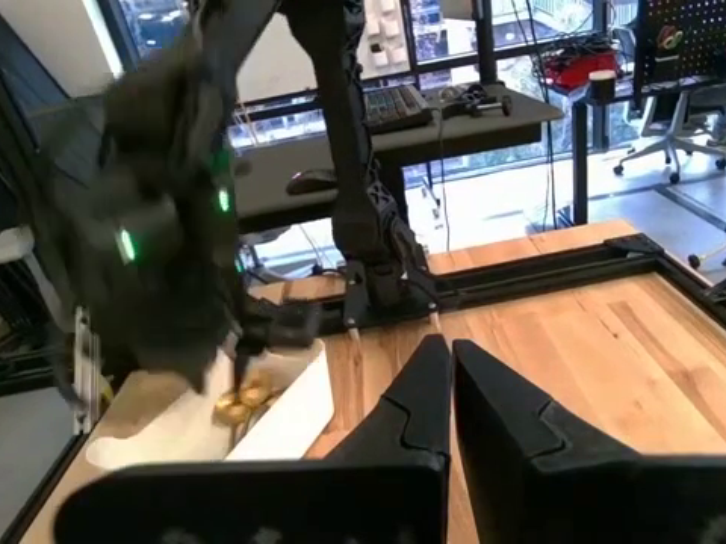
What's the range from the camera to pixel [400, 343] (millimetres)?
Roughly 612 millimetres.
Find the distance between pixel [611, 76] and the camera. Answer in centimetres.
Roughly 200.2 centimetres.
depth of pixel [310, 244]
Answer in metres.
Roughly 2.772 metres from the viewpoint.
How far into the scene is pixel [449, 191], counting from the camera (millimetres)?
Depth: 3465 millimetres.
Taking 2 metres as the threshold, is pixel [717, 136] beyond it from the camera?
yes
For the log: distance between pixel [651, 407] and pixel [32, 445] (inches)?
I'd say 85.2 inches.
